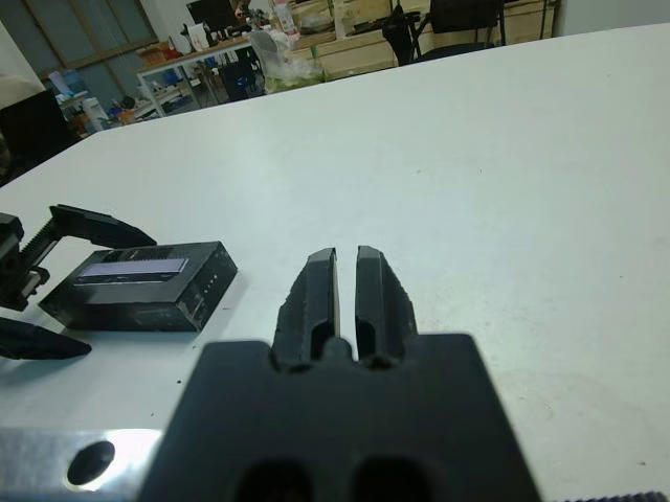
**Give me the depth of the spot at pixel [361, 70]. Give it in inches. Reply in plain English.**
The camera is 92.4 inches from the spot at pixel [361, 70].

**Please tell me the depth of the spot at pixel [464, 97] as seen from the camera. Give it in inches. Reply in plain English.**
14.6 inches.

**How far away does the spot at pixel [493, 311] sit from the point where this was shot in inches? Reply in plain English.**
I'd estimate 5.9 inches.

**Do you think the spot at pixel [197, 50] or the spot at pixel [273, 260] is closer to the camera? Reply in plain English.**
The nearer one is the spot at pixel [273, 260].

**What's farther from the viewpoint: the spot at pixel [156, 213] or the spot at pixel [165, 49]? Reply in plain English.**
My answer is the spot at pixel [165, 49].

